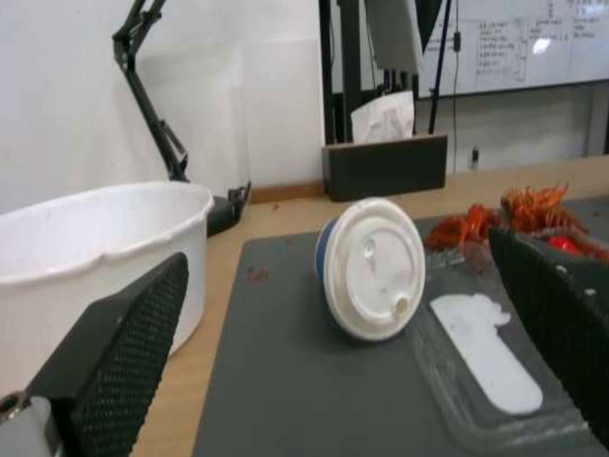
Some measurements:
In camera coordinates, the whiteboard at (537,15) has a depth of 242 centimetres.
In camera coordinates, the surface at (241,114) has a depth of 74 centimetres.
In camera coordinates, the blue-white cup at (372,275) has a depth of 30 centimetres.
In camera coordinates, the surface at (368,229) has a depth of 30 centimetres.
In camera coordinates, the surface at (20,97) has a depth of 71 centimetres.
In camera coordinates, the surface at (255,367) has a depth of 30 centimetres.
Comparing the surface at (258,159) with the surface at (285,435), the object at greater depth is the surface at (258,159).
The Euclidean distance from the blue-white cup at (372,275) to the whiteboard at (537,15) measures 285 centimetres.
